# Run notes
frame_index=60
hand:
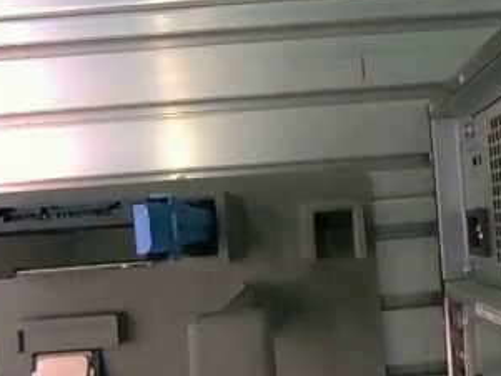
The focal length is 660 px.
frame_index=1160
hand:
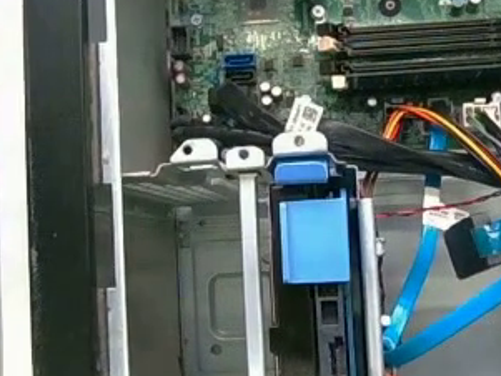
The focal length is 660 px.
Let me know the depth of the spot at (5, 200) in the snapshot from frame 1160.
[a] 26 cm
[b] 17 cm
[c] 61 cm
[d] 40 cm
[d]
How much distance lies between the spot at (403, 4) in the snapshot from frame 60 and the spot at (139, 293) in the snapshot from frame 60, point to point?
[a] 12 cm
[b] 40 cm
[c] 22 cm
[c]
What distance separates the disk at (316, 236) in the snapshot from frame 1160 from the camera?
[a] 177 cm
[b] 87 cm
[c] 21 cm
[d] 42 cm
[c]
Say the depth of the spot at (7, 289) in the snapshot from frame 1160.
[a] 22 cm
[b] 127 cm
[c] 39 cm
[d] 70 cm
[c]
